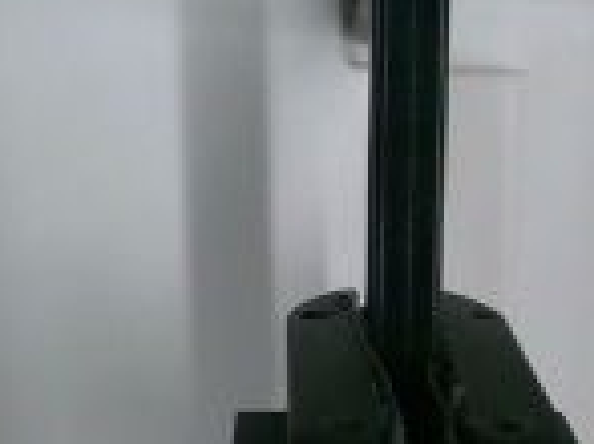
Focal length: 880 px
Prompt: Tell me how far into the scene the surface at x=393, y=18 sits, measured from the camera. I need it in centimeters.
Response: about 9.1cm

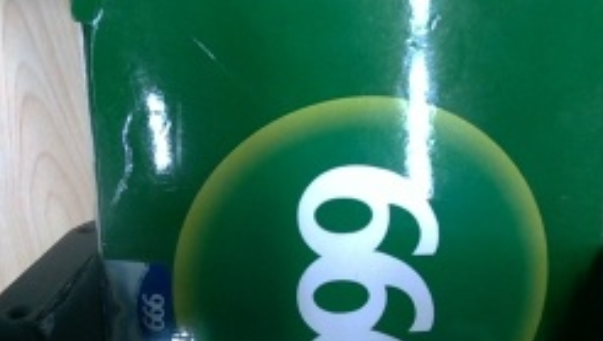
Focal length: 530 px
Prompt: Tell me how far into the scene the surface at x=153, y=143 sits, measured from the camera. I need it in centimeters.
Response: about 7.3cm

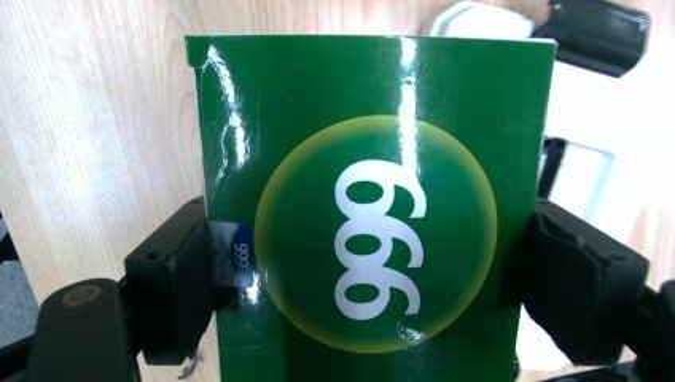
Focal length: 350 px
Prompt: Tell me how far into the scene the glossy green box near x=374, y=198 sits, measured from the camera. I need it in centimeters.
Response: about 7.5cm

